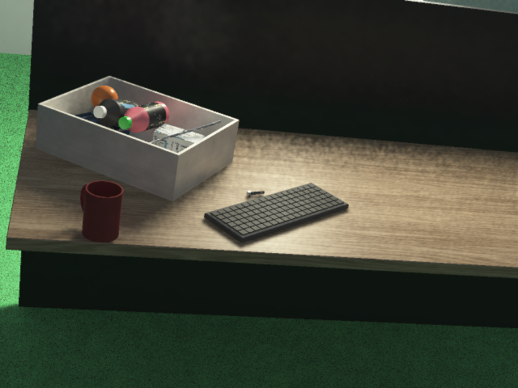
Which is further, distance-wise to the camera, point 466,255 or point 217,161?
point 217,161

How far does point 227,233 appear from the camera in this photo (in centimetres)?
201.4

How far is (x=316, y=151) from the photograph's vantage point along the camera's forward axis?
251.6cm

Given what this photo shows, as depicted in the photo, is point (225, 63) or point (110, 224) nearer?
point (110, 224)

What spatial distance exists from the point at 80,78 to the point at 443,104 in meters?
1.12

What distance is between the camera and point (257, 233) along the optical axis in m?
2.01

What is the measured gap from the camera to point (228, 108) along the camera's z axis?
2.74 meters

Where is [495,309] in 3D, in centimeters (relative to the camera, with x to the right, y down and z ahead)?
(85.4, 41.6, 326.5)

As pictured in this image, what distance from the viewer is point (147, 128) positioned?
2.22m

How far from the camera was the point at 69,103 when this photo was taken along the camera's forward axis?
2.30 metres

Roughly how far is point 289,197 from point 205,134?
1.045ft

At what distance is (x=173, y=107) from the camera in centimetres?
237.7

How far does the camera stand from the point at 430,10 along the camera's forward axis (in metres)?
2.69

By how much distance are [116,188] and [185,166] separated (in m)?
0.24

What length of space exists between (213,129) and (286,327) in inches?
39.05

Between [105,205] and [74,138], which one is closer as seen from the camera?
[105,205]

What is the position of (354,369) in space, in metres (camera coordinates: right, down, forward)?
(0.312, 0.570, 2.941)

